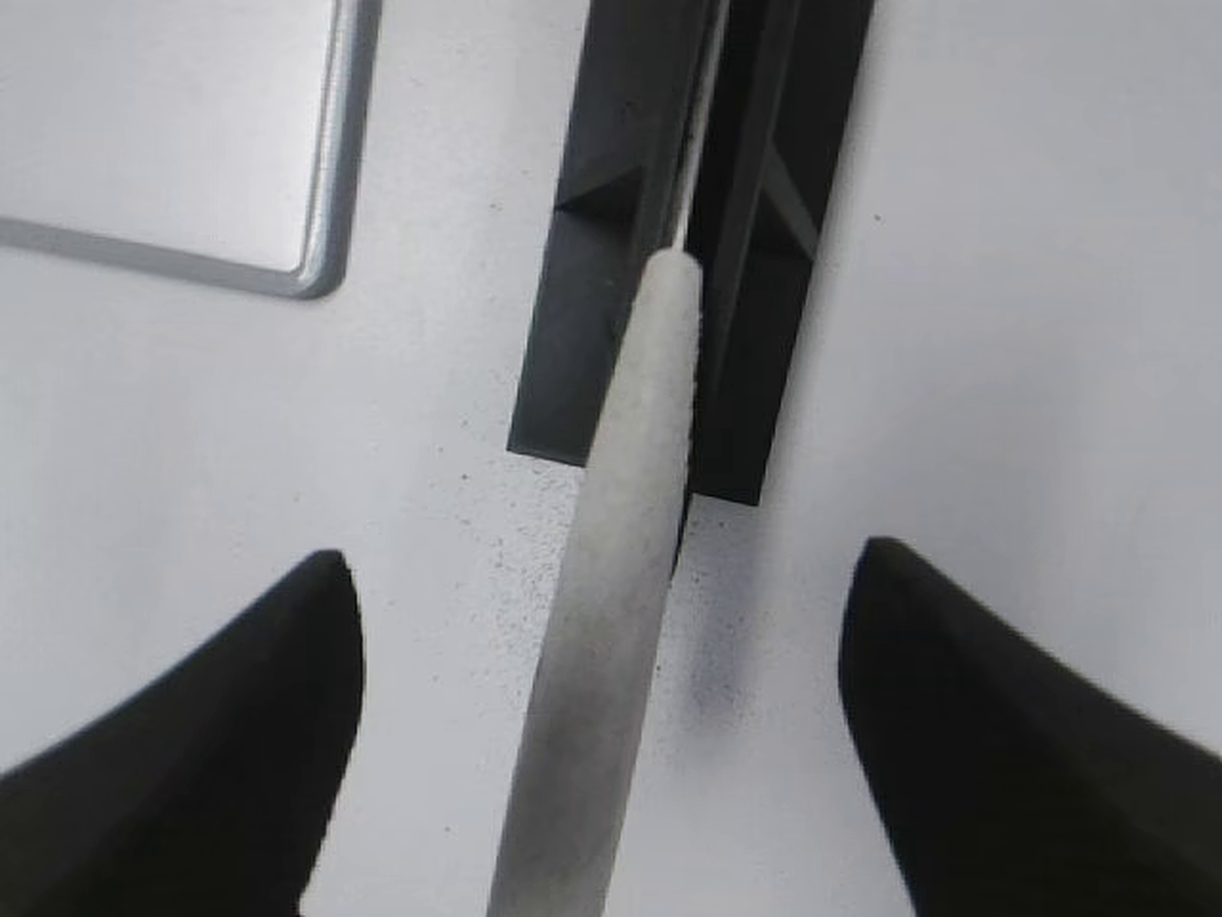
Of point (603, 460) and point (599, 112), point (599, 112) is lower.
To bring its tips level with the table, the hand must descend 16.8 centimeters.
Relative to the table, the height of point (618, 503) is 14.3 centimeters.
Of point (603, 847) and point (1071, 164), point (603, 847) is higher.
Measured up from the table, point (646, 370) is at 14.0 centimeters.
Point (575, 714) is 14.7 centimeters above the table.
